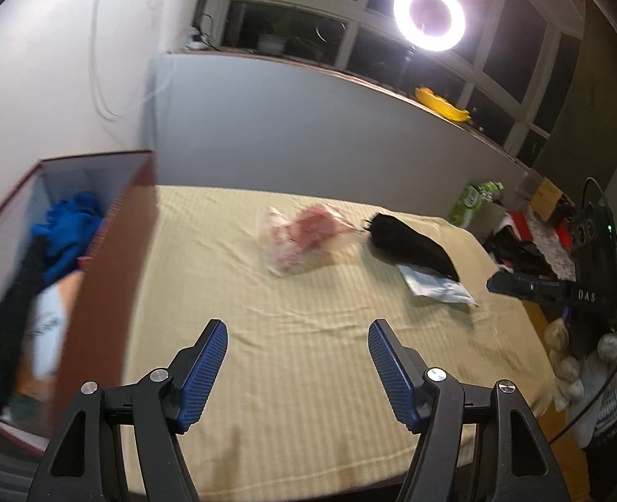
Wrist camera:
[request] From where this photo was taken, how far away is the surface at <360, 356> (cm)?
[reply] The surface at <360, 356> lies at roughly 23.5 cm from the camera.
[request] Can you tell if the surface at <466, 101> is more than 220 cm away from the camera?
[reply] No.
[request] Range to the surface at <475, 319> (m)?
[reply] Measured from the camera, the surface at <475, 319> is 0.315 m away.
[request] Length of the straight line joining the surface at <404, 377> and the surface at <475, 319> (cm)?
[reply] The surface at <404, 377> and the surface at <475, 319> sit about 32.7 cm from each other.
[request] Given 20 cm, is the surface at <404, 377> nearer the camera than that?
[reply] Yes.
